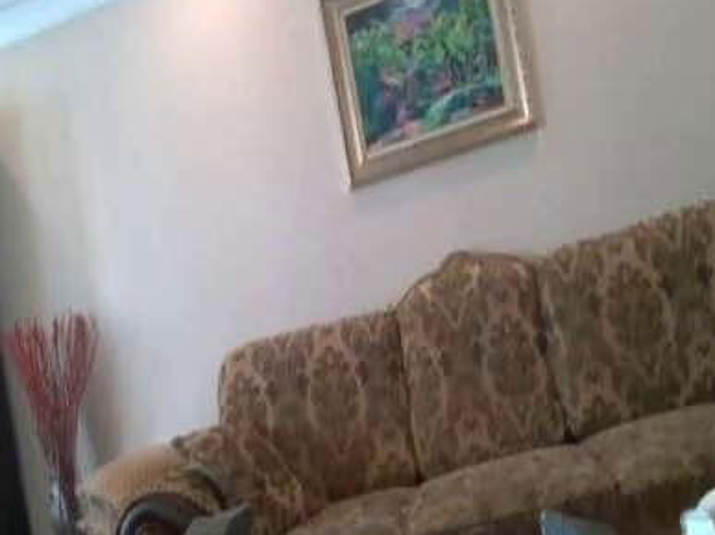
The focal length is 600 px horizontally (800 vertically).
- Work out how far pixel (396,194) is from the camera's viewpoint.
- 2653 mm.
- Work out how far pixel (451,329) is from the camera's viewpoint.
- 2266 mm.
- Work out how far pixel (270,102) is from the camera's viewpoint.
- 2774 mm.
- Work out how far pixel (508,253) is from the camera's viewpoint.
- 2485 mm.
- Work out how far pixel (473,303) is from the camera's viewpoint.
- 2273 mm.
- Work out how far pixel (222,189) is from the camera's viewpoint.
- 2791 mm.
